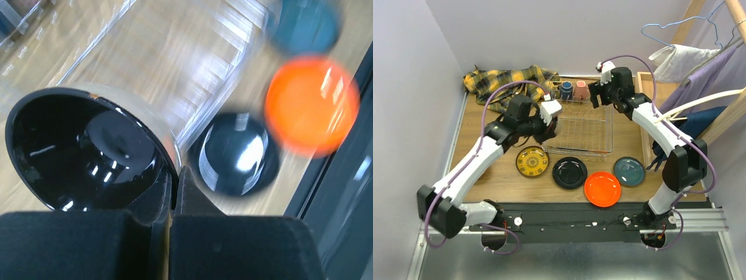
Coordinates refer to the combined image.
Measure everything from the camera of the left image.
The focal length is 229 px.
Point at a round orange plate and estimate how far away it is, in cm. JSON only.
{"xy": [312, 105], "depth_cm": 38.4}
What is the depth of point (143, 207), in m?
0.083
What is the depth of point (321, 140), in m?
0.376
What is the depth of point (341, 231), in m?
0.372
